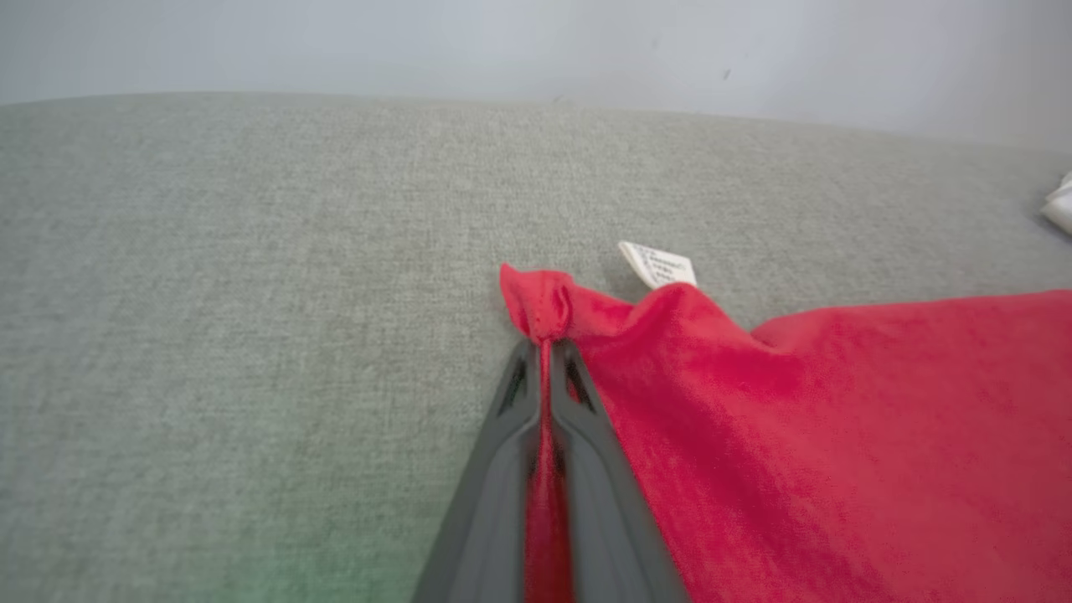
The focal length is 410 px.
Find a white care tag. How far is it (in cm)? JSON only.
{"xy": [658, 265], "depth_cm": 11.6}
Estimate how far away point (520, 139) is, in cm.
15.8
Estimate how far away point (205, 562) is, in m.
0.073
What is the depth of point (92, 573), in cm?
7.0
